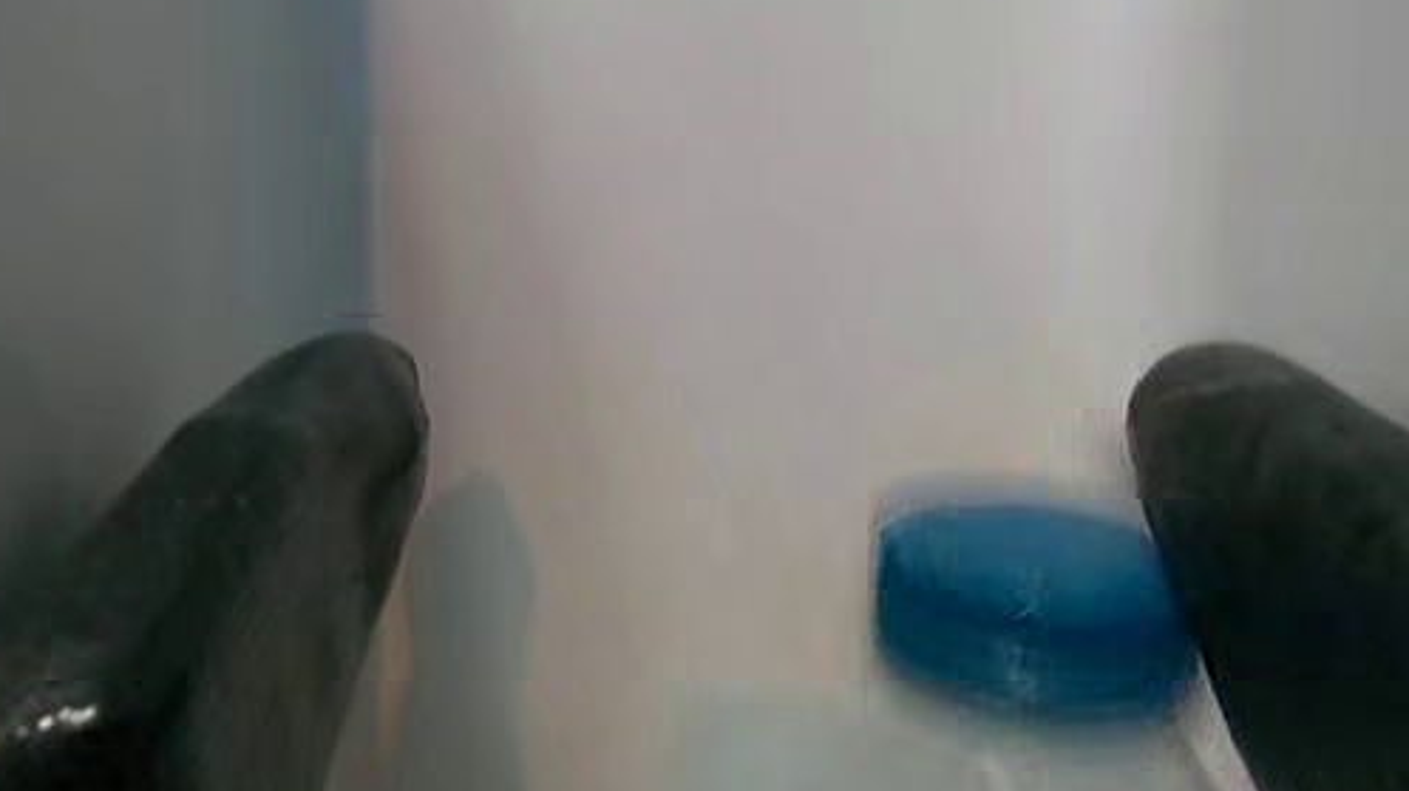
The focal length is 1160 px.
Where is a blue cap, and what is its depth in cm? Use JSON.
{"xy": [1027, 596], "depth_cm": 8.9}
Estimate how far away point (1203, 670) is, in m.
0.085
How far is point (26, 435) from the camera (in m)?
0.070
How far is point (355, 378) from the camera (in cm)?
8.5
